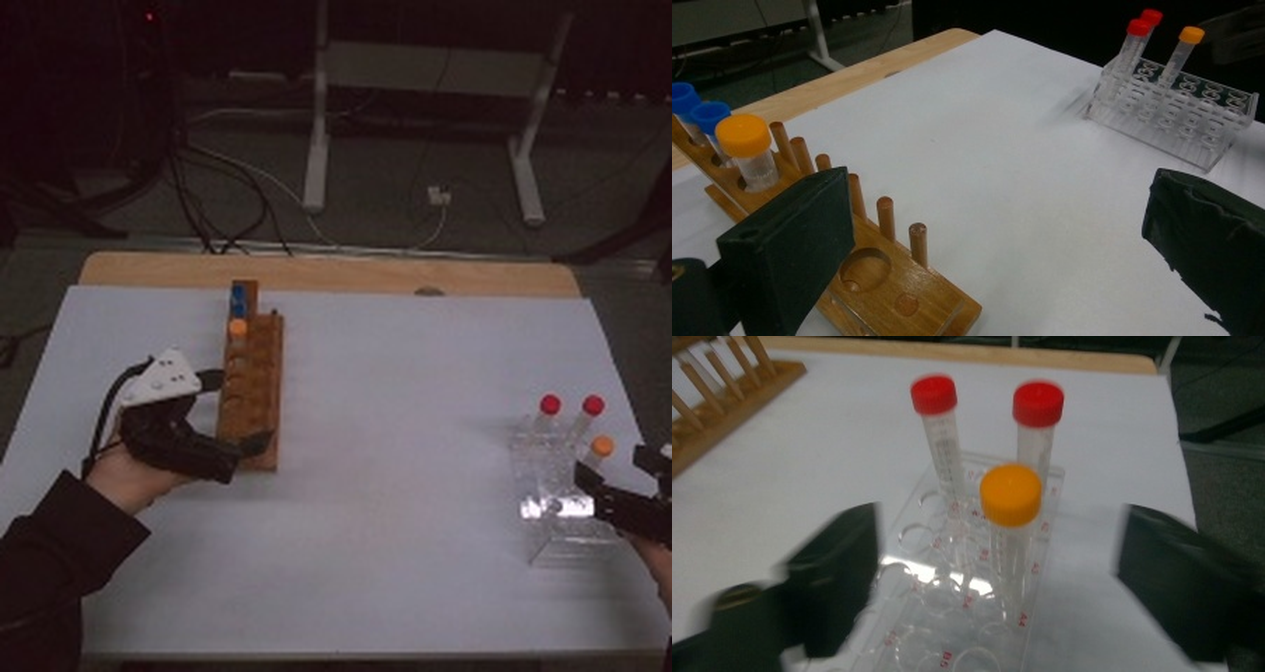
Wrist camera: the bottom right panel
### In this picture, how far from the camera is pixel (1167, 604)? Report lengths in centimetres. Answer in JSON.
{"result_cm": 7}

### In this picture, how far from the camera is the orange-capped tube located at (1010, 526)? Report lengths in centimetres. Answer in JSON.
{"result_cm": 10}

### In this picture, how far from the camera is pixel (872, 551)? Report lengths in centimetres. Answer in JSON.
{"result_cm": 8}

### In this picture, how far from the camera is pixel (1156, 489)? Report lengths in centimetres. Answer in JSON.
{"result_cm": 25}

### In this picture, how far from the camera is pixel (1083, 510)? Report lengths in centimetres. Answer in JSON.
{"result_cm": 24}

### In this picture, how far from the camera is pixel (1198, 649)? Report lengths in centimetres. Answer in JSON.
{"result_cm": 6}

